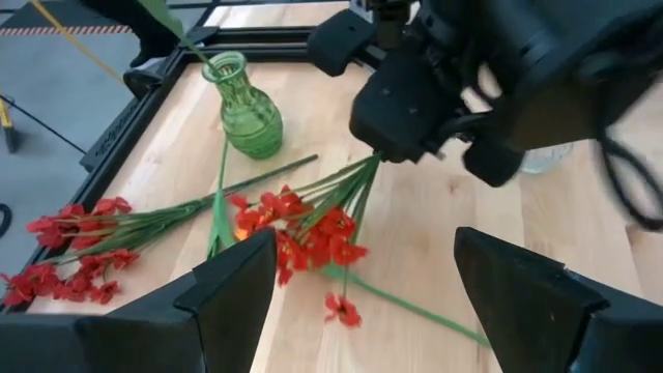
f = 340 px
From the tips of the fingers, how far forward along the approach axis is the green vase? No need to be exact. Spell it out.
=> Thirty-one centimetres
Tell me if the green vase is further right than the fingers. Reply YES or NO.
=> NO
